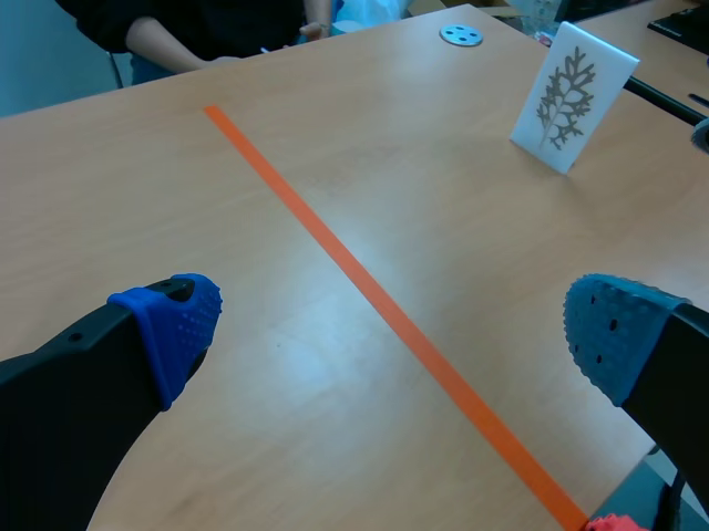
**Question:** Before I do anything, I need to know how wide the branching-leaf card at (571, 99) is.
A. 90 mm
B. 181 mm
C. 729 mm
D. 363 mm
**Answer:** A

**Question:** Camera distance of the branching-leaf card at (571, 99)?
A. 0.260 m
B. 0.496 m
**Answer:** B

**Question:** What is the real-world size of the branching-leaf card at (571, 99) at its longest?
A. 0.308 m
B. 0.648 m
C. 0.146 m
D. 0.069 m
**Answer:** C

